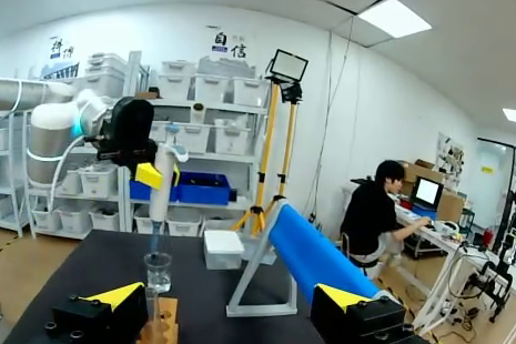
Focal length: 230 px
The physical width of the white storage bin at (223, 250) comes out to 10.9 cm.
